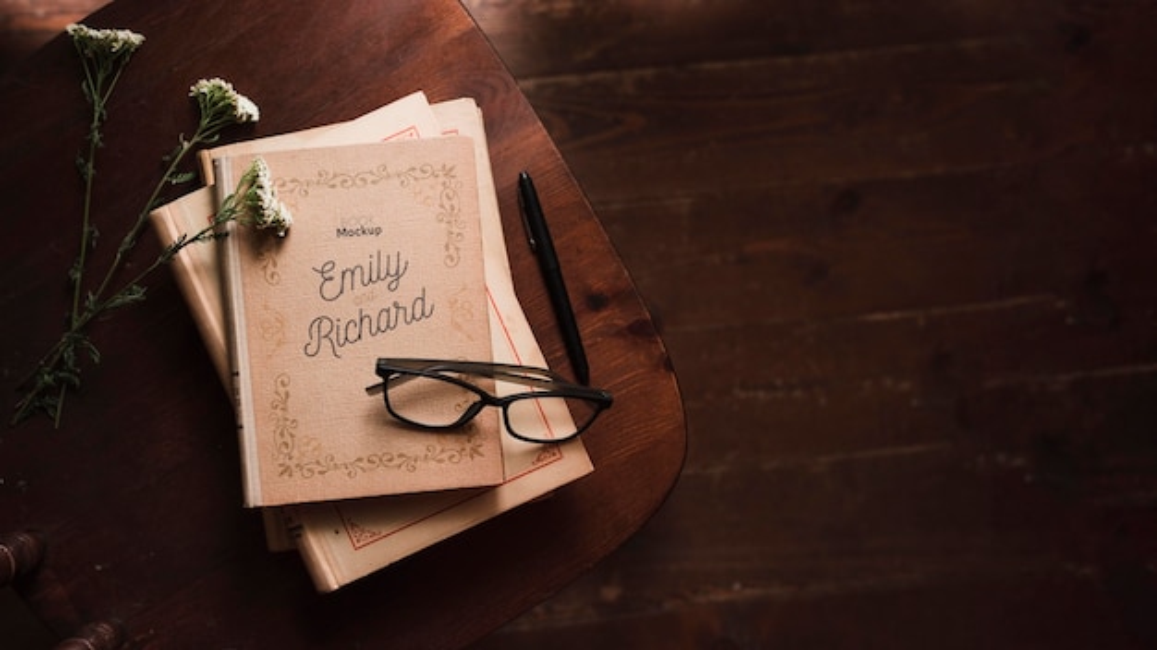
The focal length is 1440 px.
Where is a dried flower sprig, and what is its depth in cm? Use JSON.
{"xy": [124, 294], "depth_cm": 87.5}
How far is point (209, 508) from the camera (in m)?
0.900
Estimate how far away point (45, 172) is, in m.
0.895
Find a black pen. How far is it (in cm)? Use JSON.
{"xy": [551, 274], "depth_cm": 90.3}
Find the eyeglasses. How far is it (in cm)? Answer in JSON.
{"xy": [470, 397], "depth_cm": 85.9}
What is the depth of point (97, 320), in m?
0.895
